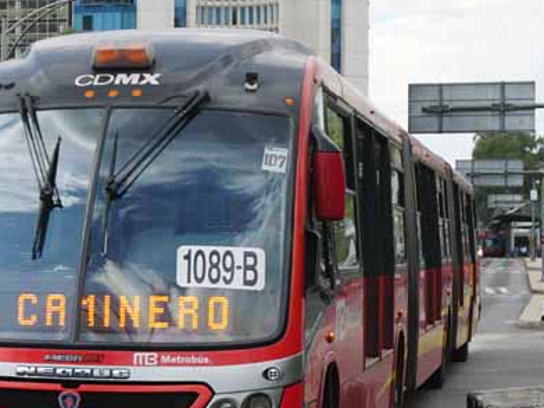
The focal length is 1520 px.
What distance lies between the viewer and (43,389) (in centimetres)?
774

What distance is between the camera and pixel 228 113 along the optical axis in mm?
8478

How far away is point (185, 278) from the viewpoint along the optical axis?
26.1 ft

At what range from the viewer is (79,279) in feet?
26.1

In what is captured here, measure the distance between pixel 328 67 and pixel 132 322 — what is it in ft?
8.94

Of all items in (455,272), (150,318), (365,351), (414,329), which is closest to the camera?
(150,318)

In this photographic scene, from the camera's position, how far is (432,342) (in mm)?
17813

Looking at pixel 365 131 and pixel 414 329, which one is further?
pixel 414 329

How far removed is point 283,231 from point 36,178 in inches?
54.5

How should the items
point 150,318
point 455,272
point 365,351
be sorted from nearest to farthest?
point 150,318 → point 365,351 → point 455,272

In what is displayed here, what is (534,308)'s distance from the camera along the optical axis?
52.5 metres

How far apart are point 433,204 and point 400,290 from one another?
4.75 meters

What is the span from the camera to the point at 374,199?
11.8m

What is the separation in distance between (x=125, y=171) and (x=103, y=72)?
2.34ft

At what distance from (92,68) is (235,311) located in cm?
174

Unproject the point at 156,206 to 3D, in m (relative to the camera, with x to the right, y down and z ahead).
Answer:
(-0.62, 0.01, 8.13)

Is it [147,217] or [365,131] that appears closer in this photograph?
[147,217]

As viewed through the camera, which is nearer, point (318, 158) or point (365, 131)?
point (318, 158)

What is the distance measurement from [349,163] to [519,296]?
194 ft

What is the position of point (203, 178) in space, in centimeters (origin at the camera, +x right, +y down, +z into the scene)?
(-37, -14, 823)

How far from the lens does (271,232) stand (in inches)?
321

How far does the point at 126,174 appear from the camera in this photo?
821 centimetres

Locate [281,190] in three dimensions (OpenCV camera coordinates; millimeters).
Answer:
(48, -71, 8261)
